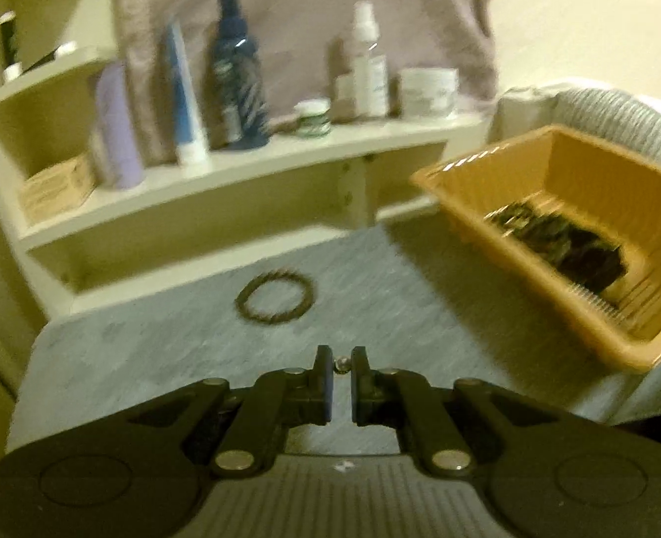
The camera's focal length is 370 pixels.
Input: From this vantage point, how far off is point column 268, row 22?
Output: 0.288 m.
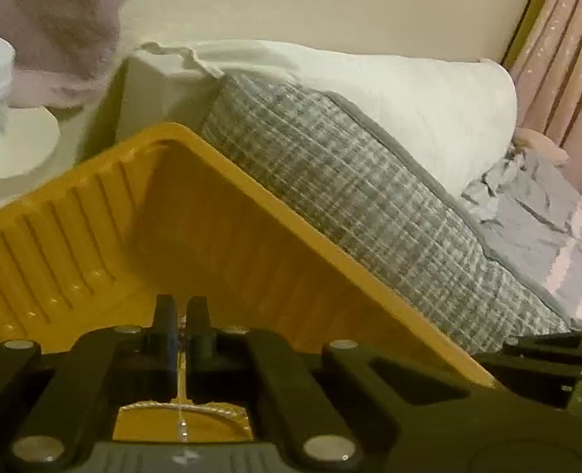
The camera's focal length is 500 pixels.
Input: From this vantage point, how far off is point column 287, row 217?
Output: 0.249 m.
